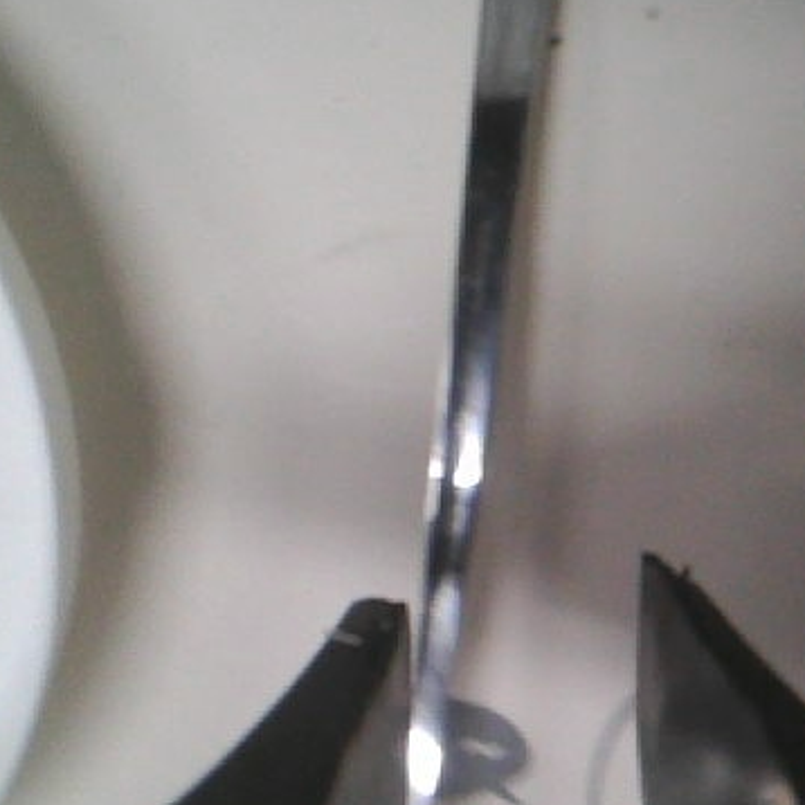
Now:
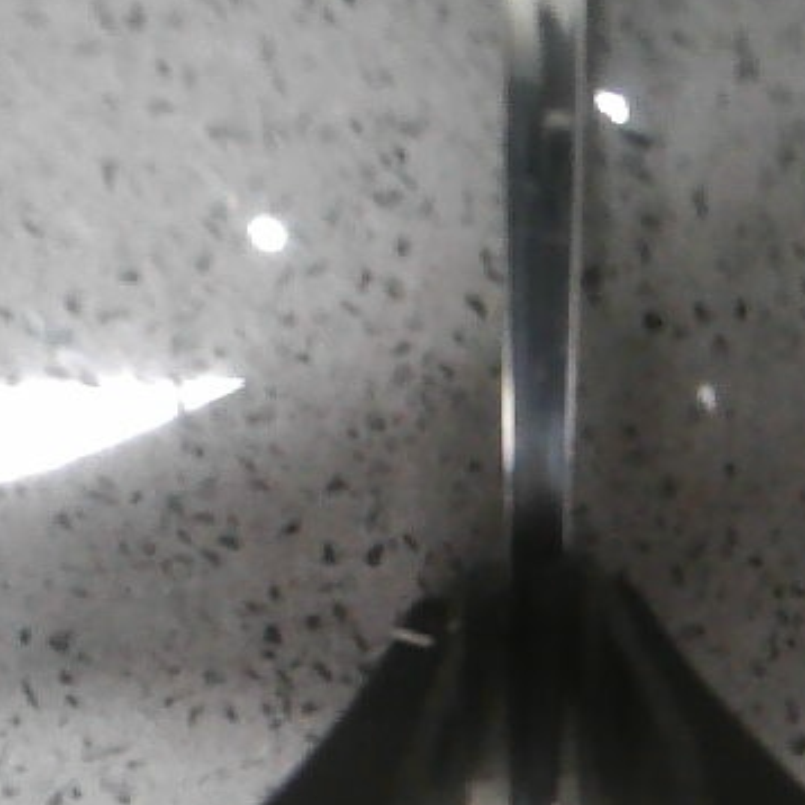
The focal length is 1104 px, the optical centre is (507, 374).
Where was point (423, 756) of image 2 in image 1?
on the gripper
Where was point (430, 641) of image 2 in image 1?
on the gripper
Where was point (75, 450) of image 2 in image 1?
out of view
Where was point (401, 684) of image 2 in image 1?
on the gripper
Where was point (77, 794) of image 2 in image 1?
out of view
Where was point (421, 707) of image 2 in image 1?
on the gripper
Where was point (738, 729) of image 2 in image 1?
on the gripper
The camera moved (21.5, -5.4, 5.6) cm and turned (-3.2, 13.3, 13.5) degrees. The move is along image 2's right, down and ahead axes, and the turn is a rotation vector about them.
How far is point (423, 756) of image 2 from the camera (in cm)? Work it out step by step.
Same point in image 1: it moves with the camera, so can't triangulate
Estimated depth ~ 8.2 cm
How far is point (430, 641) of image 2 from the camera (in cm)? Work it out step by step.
Same point in image 1: it moves with the camera, so can't triangulate
Estimated depth ~ 10.1 cm
